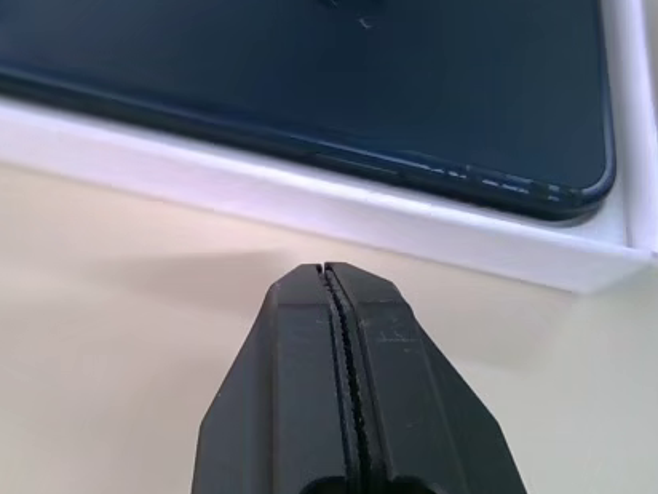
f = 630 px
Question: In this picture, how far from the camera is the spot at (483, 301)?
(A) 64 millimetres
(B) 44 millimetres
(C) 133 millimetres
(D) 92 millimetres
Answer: (C)

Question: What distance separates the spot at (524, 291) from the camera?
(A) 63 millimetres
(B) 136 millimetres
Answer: (B)

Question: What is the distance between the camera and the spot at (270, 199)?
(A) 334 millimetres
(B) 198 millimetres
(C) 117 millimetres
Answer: (C)

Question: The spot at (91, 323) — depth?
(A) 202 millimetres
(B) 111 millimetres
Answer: (B)

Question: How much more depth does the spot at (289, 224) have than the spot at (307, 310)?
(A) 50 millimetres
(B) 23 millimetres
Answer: (A)

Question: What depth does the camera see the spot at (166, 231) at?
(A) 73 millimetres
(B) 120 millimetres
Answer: (B)

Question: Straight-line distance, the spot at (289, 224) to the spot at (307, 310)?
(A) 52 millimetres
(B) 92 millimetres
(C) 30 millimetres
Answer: (A)

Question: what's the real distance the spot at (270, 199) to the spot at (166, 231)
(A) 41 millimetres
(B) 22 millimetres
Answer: (B)

